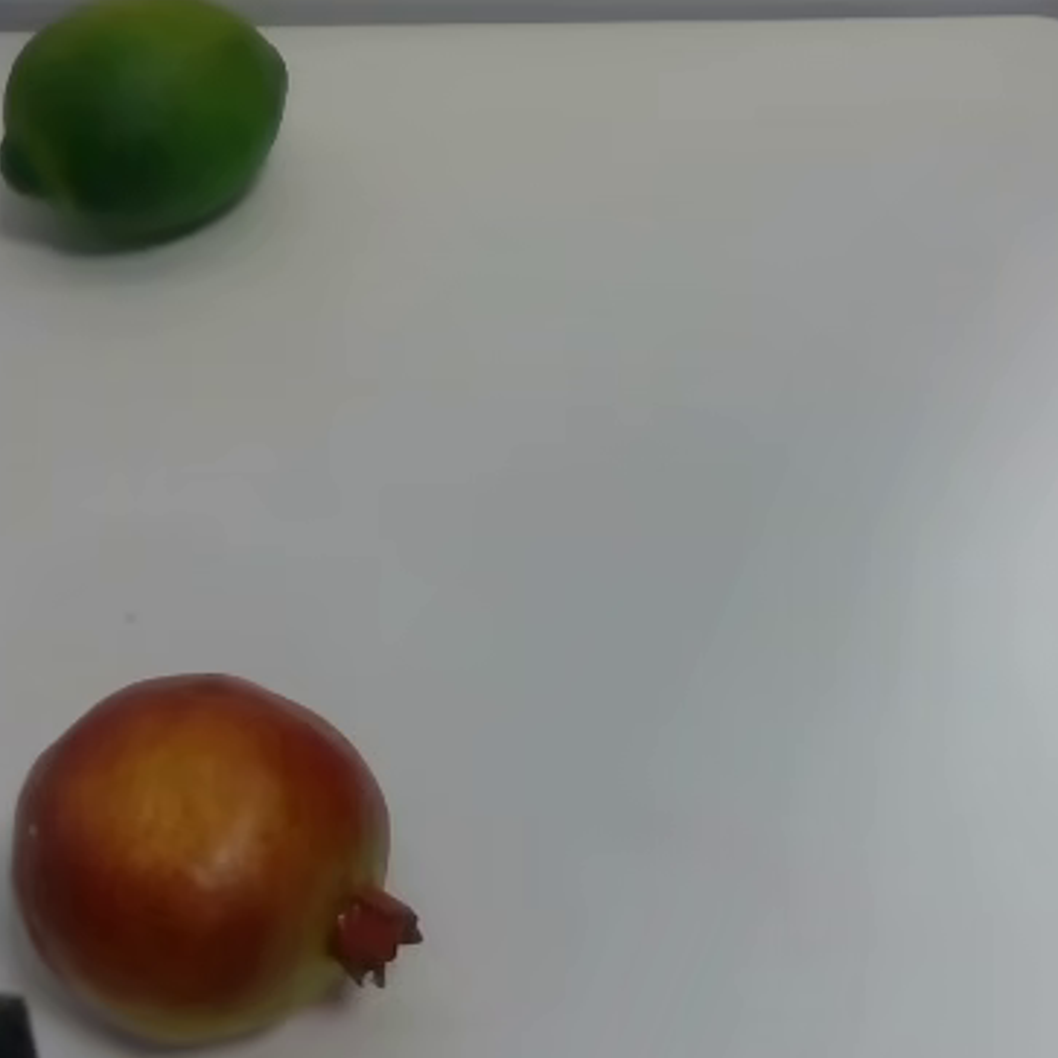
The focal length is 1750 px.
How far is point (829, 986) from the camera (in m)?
0.38
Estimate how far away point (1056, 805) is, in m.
0.41
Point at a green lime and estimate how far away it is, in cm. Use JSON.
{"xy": [141, 115], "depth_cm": 50.3}
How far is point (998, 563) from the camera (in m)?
0.46
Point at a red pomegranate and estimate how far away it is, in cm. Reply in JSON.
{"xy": [202, 852], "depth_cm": 33.8}
